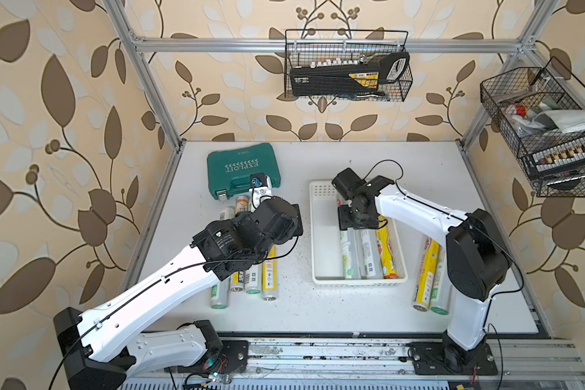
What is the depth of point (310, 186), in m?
0.999
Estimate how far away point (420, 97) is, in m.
1.098
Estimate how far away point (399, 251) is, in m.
0.852
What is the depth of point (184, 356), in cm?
59.4
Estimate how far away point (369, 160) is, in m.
1.176
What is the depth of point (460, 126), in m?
1.207
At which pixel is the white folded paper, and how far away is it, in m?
(566, 121), 0.651 m
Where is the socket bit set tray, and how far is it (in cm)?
(574, 152), 67.7 cm
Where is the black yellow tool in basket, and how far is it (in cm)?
(366, 77), 82.9 cm
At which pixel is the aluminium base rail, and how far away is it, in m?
(277, 368), 0.741 m
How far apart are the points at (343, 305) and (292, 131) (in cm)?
67.9
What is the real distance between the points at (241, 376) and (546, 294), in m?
0.865
